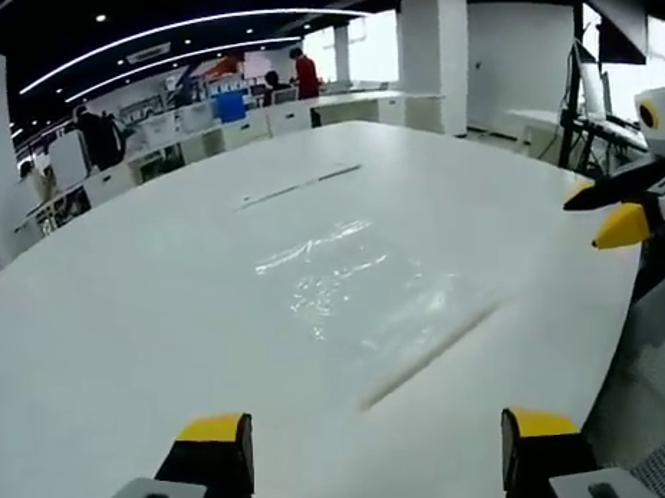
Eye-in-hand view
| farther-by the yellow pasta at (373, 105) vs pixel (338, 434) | Not found |
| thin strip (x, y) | (292, 188) |
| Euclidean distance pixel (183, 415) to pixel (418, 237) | 13.5 in |
